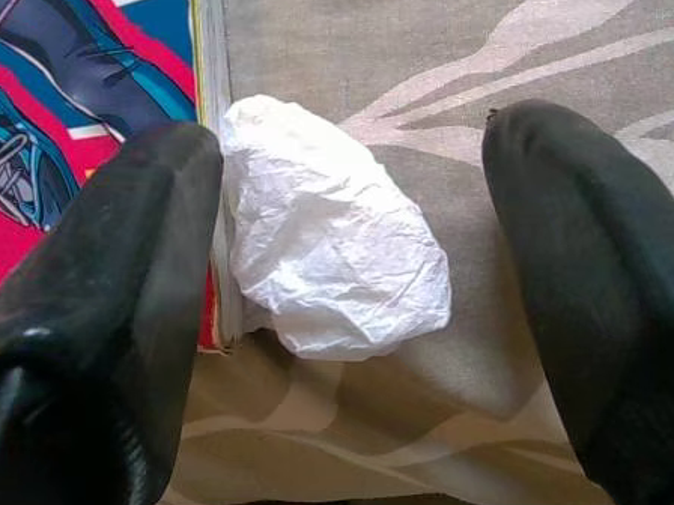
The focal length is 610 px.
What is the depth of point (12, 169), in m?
0.125
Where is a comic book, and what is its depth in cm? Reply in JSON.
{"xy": [35, 39], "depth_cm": 12.2}
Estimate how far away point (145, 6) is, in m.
0.119
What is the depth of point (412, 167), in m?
0.118
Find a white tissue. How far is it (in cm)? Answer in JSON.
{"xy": [336, 253], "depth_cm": 9.9}
